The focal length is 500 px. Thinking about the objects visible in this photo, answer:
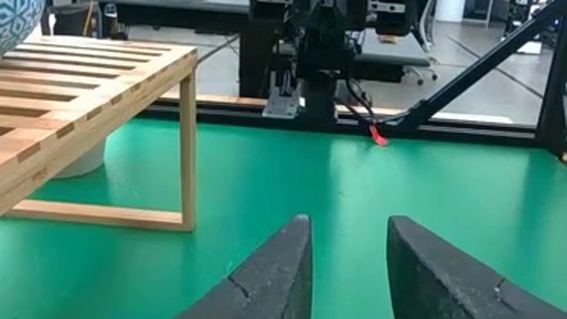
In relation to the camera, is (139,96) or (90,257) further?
(90,257)

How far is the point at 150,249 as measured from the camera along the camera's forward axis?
437mm

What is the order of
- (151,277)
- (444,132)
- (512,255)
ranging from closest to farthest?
(151,277)
(512,255)
(444,132)

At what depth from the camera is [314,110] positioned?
761 mm

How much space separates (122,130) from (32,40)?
333 mm

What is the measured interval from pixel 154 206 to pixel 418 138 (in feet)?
1.423

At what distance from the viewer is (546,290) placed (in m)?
0.408

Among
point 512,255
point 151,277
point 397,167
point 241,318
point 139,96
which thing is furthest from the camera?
point 397,167

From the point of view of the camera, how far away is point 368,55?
114.0 cm

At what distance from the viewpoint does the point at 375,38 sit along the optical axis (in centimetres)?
131.6

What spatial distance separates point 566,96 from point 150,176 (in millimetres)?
612

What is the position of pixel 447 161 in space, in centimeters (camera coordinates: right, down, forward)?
(23.0, 0.2, 68.1)

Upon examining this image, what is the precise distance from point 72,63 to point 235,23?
86.9 centimetres

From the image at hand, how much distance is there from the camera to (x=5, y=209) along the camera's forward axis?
17.9 centimetres

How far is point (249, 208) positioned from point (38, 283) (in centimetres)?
20.7

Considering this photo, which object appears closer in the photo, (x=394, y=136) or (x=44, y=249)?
(x=44, y=249)

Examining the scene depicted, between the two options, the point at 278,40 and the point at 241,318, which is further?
the point at 278,40

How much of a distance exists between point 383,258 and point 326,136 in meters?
0.333

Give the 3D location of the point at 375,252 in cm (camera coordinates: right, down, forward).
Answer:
(8.5, 8.5, 45.1)

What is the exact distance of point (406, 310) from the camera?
9.1cm

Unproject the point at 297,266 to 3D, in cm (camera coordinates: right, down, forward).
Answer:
(0.2, 1.7, 7.9)

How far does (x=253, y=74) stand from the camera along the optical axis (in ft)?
3.915

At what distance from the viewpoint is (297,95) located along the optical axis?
865 millimetres
